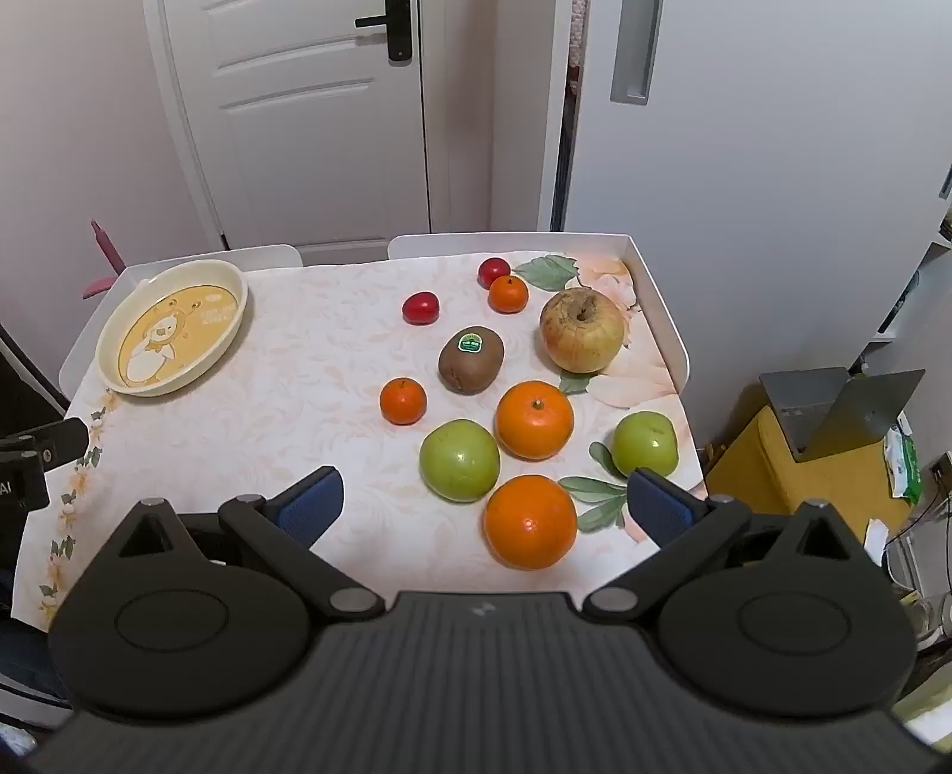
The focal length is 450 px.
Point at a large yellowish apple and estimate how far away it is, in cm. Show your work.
Position in the image: (580, 323)
Edges: (582, 287), (582, 373)
Span in pixels = 373 - 287 = 86 px
Real span ≈ 7.2 cm
Distance = focal length · real span / span in pixels = 450 · 7.2 / 86 = 37.7 cm
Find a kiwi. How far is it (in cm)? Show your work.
Position in the image: (470, 358)
Edges: (448, 388), (493, 332)
Span in pixels = √((493 - 448)² + (388 - 332)²) = 72 px
Real span ≈ 6.1 cm
Distance = focal length · real span / span in pixels = 450 · 6.1 / 72 = 38.1 cm
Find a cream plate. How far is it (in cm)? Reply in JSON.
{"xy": [179, 321], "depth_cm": 42.3}
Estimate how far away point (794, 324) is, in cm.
72.9
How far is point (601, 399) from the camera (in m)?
0.37
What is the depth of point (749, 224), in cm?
55.3
